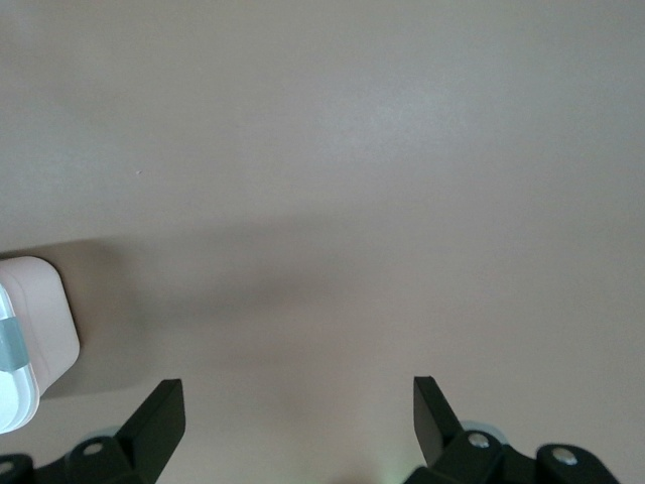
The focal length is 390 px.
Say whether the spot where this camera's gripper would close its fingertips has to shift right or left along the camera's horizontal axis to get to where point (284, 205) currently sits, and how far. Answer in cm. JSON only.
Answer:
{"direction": "left", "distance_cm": 4.9}

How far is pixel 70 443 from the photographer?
0.680m

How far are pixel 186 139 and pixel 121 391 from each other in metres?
0.438

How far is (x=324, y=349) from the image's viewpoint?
24.84 inches

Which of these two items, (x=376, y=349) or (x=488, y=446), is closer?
(x=488, y=446)

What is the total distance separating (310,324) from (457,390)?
26.6 cm

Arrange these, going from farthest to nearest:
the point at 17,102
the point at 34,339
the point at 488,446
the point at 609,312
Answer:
the point at 609,312, the point at 17,102, the point at 34,339, the point at 488,446

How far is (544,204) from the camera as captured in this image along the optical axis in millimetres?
574

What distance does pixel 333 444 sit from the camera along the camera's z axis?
0.666 metres

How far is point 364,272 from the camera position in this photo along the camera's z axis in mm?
603

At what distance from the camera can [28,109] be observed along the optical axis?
22.37 inches

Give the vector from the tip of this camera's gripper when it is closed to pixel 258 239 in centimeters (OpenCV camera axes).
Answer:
(-9.1, -6.6, 43.4)

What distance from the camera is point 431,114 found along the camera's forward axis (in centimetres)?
55.4

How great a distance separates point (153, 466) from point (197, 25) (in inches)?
22.47

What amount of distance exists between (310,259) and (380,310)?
0.445 ft

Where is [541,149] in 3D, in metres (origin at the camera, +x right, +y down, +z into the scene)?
(0.313, -0.136, 0.559)

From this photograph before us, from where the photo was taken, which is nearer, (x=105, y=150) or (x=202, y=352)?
(x=105, y=150)

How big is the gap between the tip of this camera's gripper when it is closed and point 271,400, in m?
0.535

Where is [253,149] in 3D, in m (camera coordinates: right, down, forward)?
(-0.104, -0.137, 0.571)

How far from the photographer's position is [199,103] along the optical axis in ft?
1.836

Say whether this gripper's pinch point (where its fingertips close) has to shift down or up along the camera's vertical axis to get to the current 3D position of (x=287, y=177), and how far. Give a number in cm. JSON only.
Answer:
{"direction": "up", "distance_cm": 15.7}

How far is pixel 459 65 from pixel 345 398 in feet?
1.773

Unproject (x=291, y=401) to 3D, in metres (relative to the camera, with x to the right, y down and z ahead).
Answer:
(-0.056, 0.265, 0.652)

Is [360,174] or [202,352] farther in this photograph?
[202,352]

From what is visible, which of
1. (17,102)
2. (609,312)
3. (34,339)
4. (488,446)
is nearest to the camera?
(488,446)

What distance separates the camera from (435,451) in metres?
0.127

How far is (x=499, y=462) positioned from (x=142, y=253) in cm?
60.7
